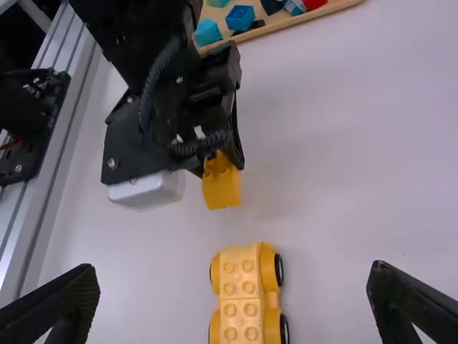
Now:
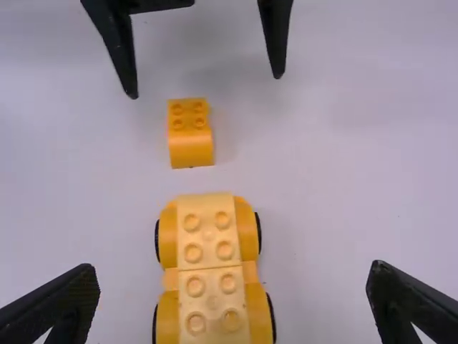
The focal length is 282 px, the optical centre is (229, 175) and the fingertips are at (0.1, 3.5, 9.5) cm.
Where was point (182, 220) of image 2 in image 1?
[222, 266]
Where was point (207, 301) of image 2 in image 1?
[237, 320]
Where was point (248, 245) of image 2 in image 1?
[269, 281]
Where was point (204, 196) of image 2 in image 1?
[237, 247]
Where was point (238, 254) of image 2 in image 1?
[257, 290]
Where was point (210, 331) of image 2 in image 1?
[238, 339]
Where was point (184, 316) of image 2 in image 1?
[223, 329]
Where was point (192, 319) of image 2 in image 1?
[228, 331]
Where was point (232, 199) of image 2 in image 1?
[255, 250]
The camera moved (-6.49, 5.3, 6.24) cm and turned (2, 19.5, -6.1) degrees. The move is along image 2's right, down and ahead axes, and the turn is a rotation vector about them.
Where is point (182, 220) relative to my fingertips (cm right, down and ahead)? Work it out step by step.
Match in image 1: (222, 266)
Lens distortion: small
With the camera's turn undone = (222, 266) rotated by (-2, -19.5, 6.1) degrees = (109, 278)
Parallax in x = 109 − 182 = -73 px
Pixels from centre = 109 − 229 = -120 px
Depth = (focal length × move right − pixels from centre × move ahead) / parallax = (282 × (-6.49) − (-120) × 6.24) / (-73) = (-1830.18 − (-748.8)) / (-73) = -1081.38 / (-73) = 14.8 cm
Right of the camera = (x − centre x) × depth / focal length = (182 − 229) × 14.8 / 282 = -2.5 cm
Down from the camera = (y − centre y) × depth / focal length = (220 − 175) × 14.8 / 282 = 2.4 cm
Offset = (right, down, depth) − fingertips = (-2.5, 2.4, 14.8) − (0.1, 3.5, 9.5) = (-2.6, -1.1, 5.3) cm
Between the fingers? no
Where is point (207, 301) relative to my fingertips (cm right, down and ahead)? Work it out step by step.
Match in image 1: (237, 320)
Lens distortion: small
With the camera's turn undone = (237, 320) rotated by (-2, -19.5, 6.1) degrees = (120, 337)
Parallax in x = 120 − 207 = -87 px
Pixels from centre = 120 − 229 = -109 px
Depth = (focal length × move right − pixels from centre × move ahead) / parallax = (282 × (-6.49) − (-109) × 6.24) / (-87) = (-1830.18 − (-680.16)) / (-87) = -1150.02 / (-87) = 13.2 cm
Right of the camera = (x − centre x) × depth / focal length = (207 − 229) × 13.2 / 282 = -1.0 cm
Down from the camera = (y − centre y) × depth / focal length = (301 − 175) × 13.2 / 282 = 5.9 cm
Offset = (right, down, depth) − fingertips = (-1.0, 5.9, 13.2) − (0.1, 3.5, 9.5) = (-1.1, 2.4, 3.7) cm
Between the fingers? no
